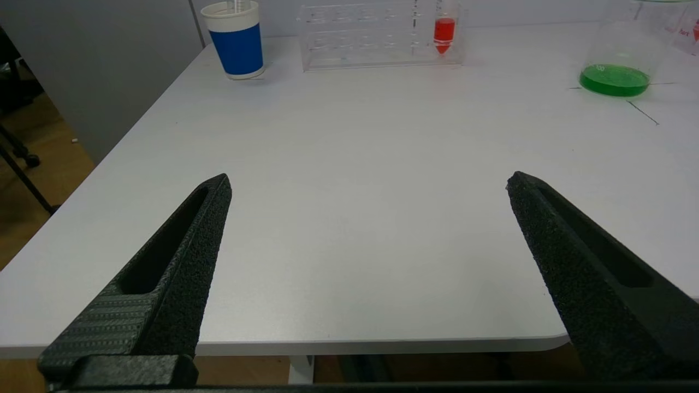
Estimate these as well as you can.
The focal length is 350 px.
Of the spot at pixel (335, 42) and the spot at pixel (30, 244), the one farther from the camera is the spot at pixel (335, 42).
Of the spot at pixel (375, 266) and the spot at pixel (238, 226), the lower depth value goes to the spot at pixel (375, 266).
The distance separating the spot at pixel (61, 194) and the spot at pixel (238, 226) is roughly 192.6 cm.
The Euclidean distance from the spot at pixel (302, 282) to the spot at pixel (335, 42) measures 43.6 cm.
